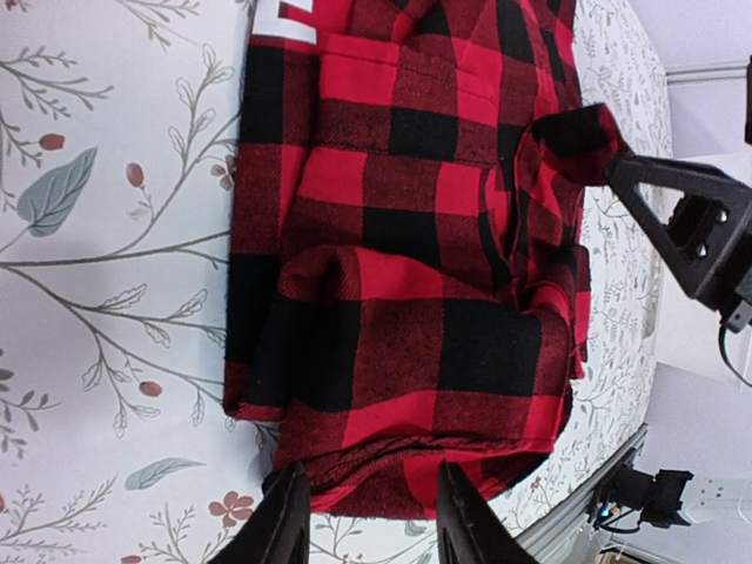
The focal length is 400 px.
Ignoring sideways offset, the flannel is ahead of the fingertips along the approach axis by 0.066m.
Seen from the wrist camera, the flannel is offset from the fingertips by 0.012m right.
To line up on the flannel, the camera view shows the gripper should go up.
